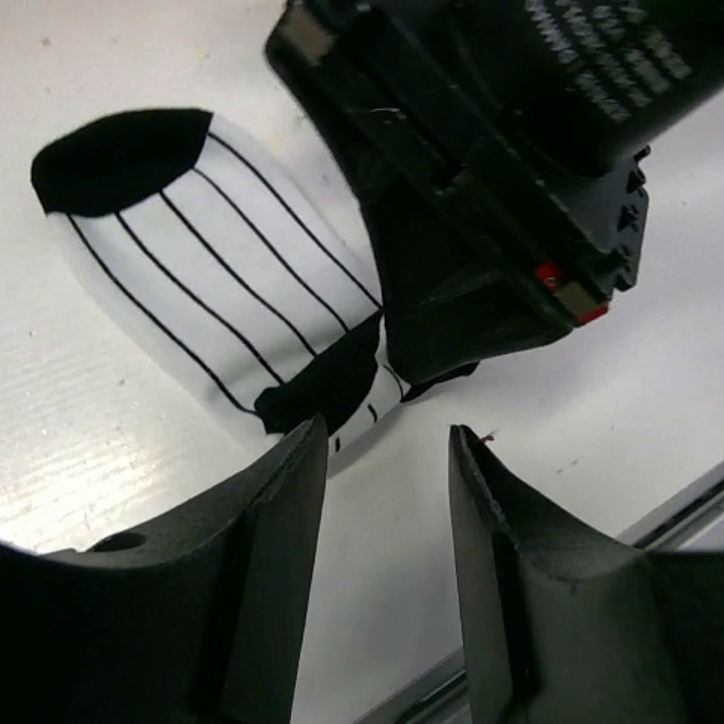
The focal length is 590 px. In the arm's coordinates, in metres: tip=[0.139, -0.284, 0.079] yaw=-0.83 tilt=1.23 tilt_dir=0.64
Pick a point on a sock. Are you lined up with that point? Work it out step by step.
Sock: at (192, 237)
Where the gripper would land if it went straight down: (341, 476)
Error right in the picture ~ -0.063 m
Error up in the picture ~ 0.087 m
Picture right, in the arm's axes = (cos(yaw), sin(yaw)) = (cos(-0.83), sin(-0.83)) = (0.675, -0.738)
Picture up, in the arm's axes = (-sin(yaw), cos(yaw)) = (0.738, 0.675)
Move = error right * picture right + error up * picture up = -0.063 * (0.675, -0.738) + 0.087 * (0.738, 0.675) = (0.022, 0.105) m
New position = tip + move = (0.139, -0.284) + (0.022, 0.105) = (0.161, -0.179) m
Distance to move = sqrt(0.022**2 + 0.105**2) = 0.107 m
Lined up (within 0.02 m)? 0.107 >= 0.02, so no
